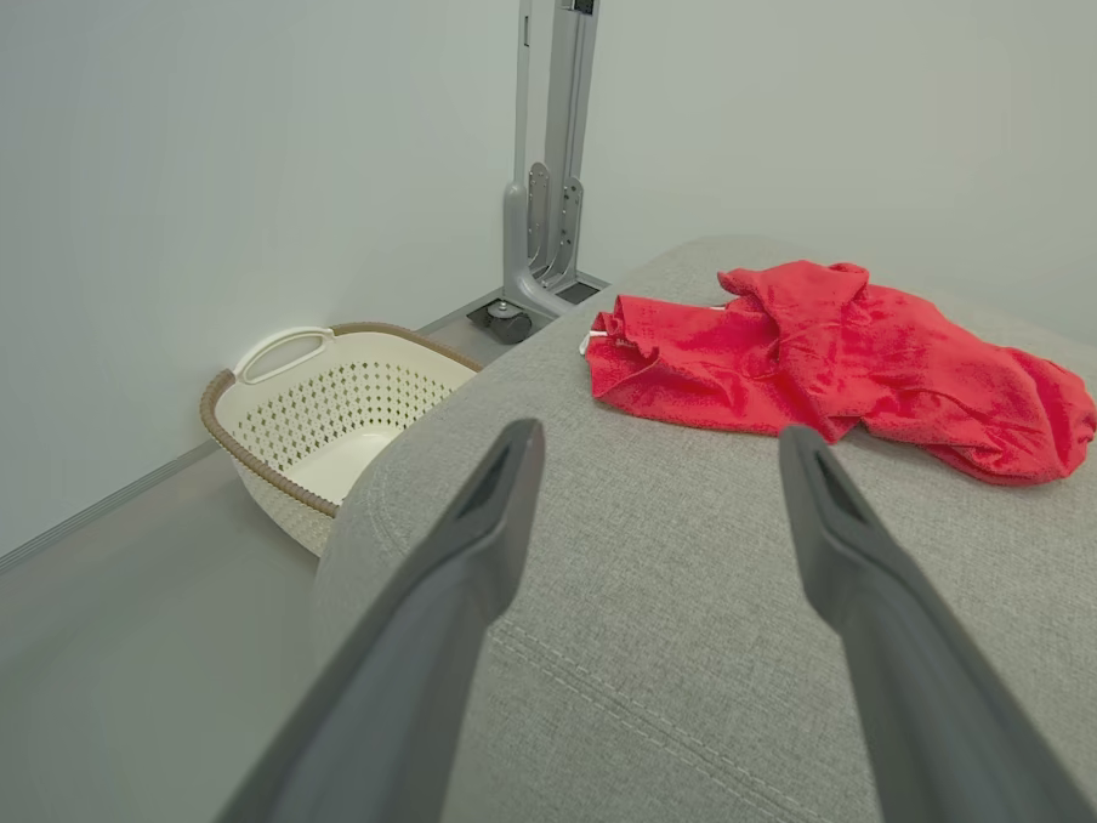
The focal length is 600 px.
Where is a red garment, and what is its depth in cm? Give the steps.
Position in the image: (829, 353)
Endpoints: (602, 313), (1093, 406)
Apparent size = √((1093 - 602)² + (406 - 313)²) = 500 px
Actual size ≈ 27.4 cm
Distance = focal length · actual size / apparent size = 600 · 27.4 / 500 = 32.9 cm
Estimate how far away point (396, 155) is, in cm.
63.1
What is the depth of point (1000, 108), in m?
0.622
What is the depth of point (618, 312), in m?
0.341
